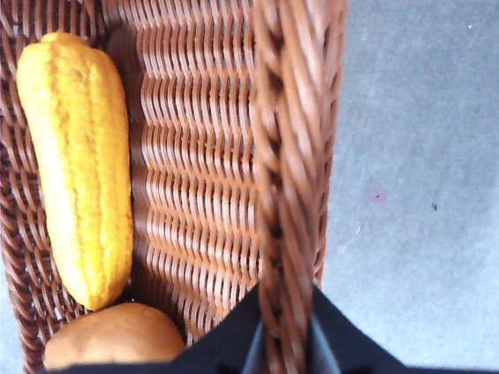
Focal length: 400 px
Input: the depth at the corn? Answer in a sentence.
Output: The camera is separated from the corn by 18.9 cm.
